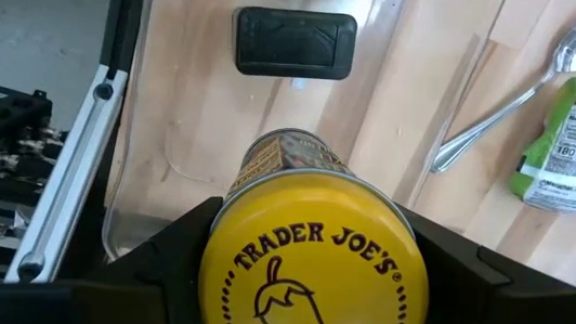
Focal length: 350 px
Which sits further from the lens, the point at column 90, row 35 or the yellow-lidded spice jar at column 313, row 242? point at column 90, row 35
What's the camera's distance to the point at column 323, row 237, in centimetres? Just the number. 6.8
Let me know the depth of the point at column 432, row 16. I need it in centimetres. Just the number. 26.0
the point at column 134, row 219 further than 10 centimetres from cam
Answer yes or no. Yes.
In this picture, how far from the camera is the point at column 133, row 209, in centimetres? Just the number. 27.9
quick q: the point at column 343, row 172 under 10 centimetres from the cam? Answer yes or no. Yes.
